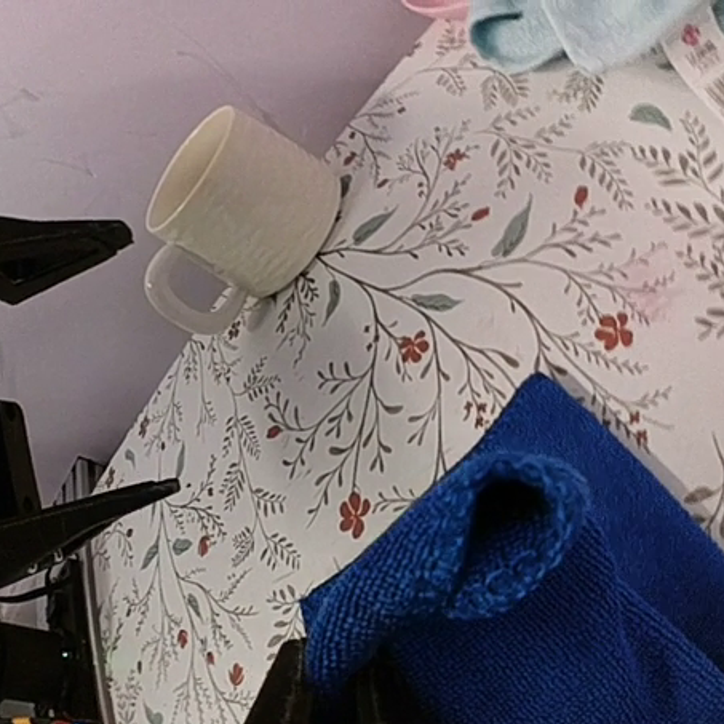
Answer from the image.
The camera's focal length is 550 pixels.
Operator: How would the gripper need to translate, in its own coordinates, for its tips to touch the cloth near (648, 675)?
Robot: About 2.9 inches right, 0.7 inches down and 0.1 inches back.
